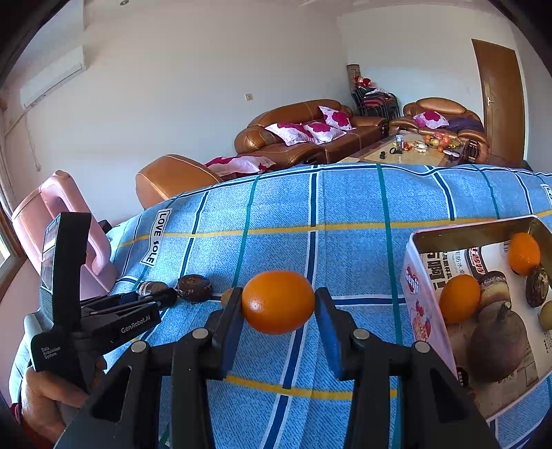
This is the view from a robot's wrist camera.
1. To bring the open tin box @ (424, 273) to the orange @ (277, 301), is the motion to the right or to the left in the image?
left
2. Is the orange @ (277, 301) too wide for gripper fingers that max out at 6.5 cm? (Y/N)
N
